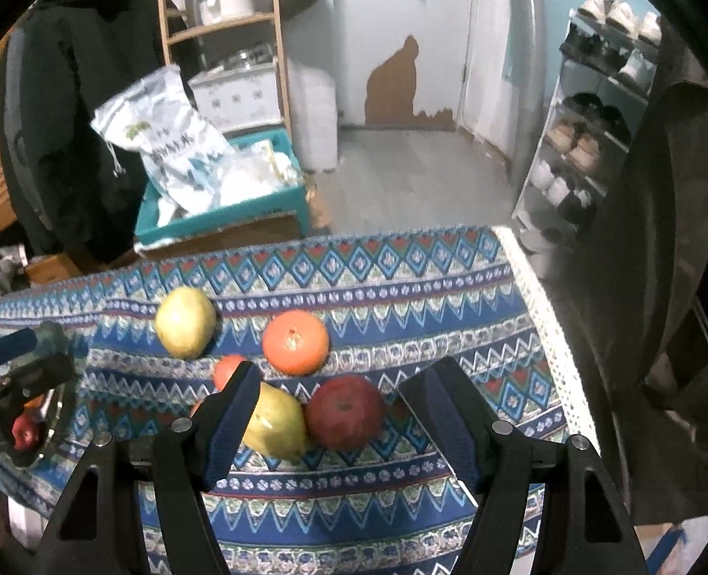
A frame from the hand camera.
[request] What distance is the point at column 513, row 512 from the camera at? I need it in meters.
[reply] 0.042 meters
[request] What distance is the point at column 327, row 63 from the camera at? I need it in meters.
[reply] 0.800 meters
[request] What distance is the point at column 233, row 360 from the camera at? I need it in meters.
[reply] 0.261 meters
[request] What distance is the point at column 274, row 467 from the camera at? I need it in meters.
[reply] 0.234 meters
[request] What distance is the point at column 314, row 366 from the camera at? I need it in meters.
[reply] 0.274 meters
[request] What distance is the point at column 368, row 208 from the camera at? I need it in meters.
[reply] 1.039 meters
